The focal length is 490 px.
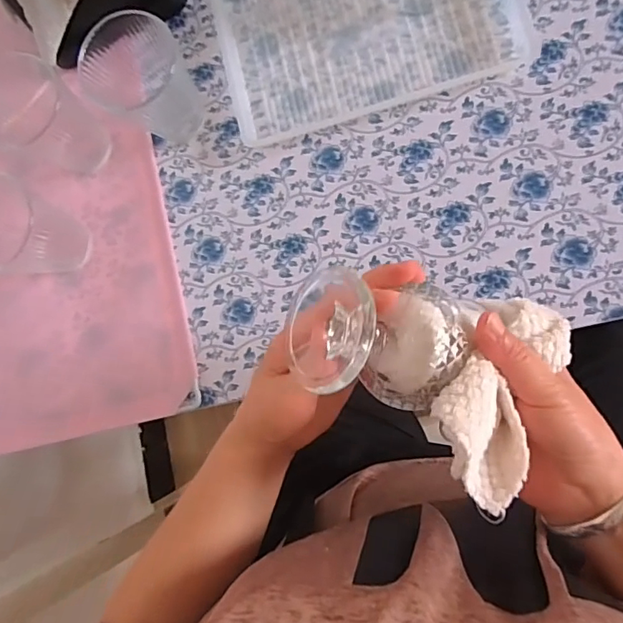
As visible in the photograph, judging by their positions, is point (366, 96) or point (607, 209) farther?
point (366, 96)

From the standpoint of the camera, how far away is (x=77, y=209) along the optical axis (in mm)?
446

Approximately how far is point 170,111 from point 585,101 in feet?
1.140

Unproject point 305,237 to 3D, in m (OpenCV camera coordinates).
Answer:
(-0.005, -0.062, 0.408)

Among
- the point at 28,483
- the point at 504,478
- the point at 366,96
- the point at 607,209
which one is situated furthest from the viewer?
the point at 28,483

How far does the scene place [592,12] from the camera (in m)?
0.380

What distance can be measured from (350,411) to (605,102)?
0.328 m

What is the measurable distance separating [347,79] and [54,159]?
0.273m

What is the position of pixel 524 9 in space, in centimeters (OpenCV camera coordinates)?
(17.4, -24.7, 38.8)

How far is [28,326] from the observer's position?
43.8 centimetres

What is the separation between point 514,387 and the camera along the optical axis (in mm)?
241

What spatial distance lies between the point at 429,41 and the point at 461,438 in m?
0.339

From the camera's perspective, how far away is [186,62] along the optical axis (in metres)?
0.437

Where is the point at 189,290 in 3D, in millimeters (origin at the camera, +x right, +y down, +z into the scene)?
(-104, -18, 421)

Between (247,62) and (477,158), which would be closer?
(477,158)

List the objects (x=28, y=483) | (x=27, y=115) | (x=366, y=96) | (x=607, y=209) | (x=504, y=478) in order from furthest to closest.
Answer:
(x=28, y=483) → (x=27, y=115) → (x=366, y=96) → (x=607, y=209) → (x=504, y=478)

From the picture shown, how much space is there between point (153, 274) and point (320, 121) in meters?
0.196

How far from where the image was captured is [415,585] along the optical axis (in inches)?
8.66

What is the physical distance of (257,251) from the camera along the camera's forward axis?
41.3cm

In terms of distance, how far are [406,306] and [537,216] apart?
0.193m

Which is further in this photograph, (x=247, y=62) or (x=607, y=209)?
(x=247, y=62)

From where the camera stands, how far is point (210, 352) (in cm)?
41.2

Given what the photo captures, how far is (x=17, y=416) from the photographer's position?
0.427m
